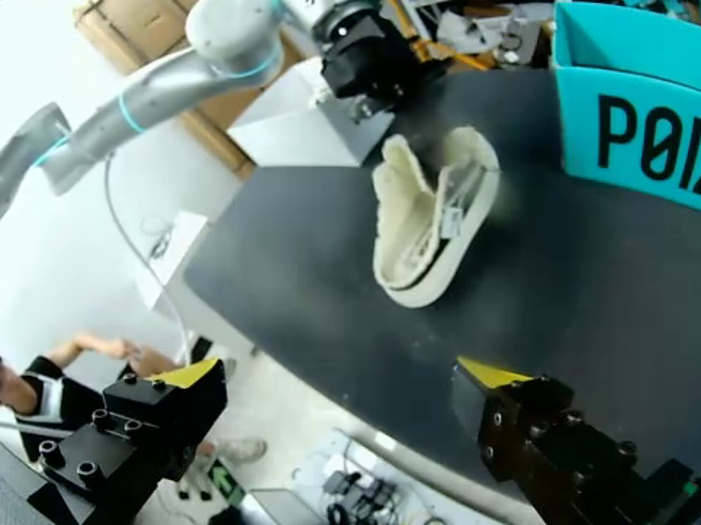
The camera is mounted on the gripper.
Please tell me the depth of the surface at [376, 447] as seen from the camera.
(A) 917 millimeters (B) 421 millimeters
A
Estimate the camera's range to the surface at [335, 184].
(A) 1341 millimeters (B) 2091 millimeters (C) 860 millimeters (D) 551 millimeters
D
In the actual world, the surface at [312, 435] is how far from the surface at [261, 245]?
(A) 4032 millimeters (B) 1905 millimeters (C) 900 millimeters
C
Please tell me the depth of the surface at [295, 418] as seen from the camera.
(A) 774 millimeters (B) 1181 millimeters
B
i need the depth for the surface at [261, 245]
(A) 573 millimeters (B) 1222 millimeters
A
Tell me the distance from the viewpoint to the surface at [312, 435].
(A) 1095 millimeters (B) 6614 millimeters (C) 3632 millimeters (D) 1994 millimeters
A
How far away does the surface at [219, 456] sit from the point where this was shot?
(A) 1250 millimeters (B) 1806 millimeters (C) 865 millimeters
A
